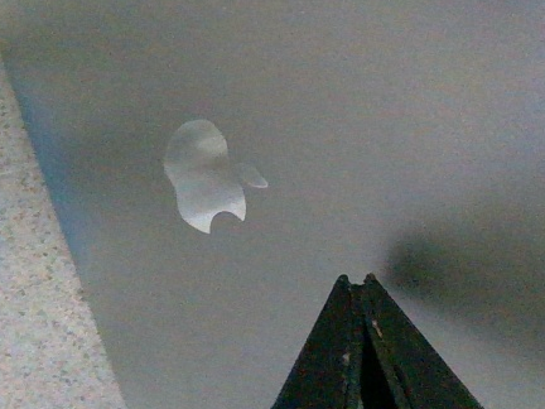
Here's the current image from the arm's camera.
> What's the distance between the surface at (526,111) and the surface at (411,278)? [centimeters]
approx. 3.8 centimeters
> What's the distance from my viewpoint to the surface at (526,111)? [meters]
approx. 0.071 meters
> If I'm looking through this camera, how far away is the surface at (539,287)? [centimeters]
approx. 7.8 centimeters
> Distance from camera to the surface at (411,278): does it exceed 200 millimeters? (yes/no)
no
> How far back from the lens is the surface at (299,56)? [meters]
approx. 0.098 meters
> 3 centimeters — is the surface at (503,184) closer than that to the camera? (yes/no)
no
